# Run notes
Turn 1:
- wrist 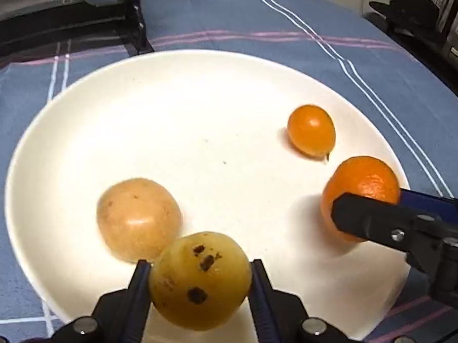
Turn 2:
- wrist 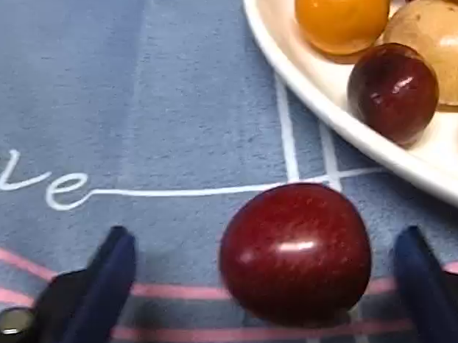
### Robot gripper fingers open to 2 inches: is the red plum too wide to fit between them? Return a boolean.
false

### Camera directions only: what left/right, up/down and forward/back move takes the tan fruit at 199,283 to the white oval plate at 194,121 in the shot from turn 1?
left 0.1 inches, up 3.2 inches and forward 5.4 inches

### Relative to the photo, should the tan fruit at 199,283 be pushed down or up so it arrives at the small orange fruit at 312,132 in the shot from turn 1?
up

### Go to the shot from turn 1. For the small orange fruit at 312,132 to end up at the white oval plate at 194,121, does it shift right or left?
left

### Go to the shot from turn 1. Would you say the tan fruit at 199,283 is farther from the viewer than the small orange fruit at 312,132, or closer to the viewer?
closer

